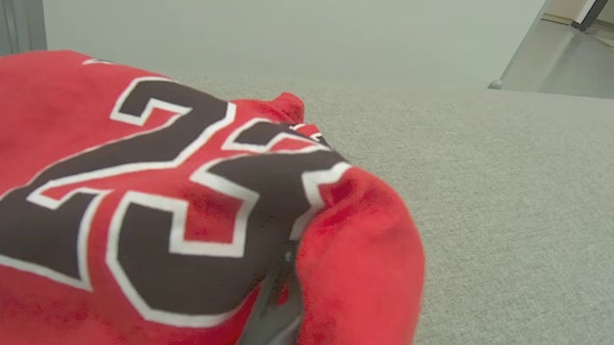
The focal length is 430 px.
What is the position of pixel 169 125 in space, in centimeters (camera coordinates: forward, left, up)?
(13.5, 4.3, 1.5)

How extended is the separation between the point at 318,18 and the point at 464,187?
479mm

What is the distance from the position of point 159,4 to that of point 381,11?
1.191 ft

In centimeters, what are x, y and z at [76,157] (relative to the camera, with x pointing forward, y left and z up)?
(12.3, 6.8, 0.4)

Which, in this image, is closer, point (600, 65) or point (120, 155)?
point (120, 155)

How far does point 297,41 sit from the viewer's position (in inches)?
27.77

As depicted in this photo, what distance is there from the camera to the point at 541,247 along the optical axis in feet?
0.882

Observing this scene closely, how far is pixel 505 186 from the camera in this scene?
32.0 centimetres

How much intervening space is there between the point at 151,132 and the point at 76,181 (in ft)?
0.092

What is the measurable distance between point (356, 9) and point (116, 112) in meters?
0.644

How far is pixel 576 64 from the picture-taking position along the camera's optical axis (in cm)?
231.8

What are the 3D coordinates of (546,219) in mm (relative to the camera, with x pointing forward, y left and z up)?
(298, -168, -33)

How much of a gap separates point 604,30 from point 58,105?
402.6cm

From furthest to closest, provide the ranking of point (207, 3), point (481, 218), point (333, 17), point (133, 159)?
point (333, 17), point (207, 3), point (481, 218), point (133, 159)

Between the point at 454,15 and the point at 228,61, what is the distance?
436 mm

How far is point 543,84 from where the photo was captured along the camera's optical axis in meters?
1.874

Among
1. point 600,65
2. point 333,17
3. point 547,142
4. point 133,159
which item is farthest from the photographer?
point 600,65

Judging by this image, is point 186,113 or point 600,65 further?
point 600,65

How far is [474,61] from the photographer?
922mm

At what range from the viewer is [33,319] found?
0.108 m

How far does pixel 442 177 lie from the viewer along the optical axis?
302 millimetres

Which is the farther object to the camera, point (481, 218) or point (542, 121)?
point (542, 121)

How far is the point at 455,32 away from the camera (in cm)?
84.5
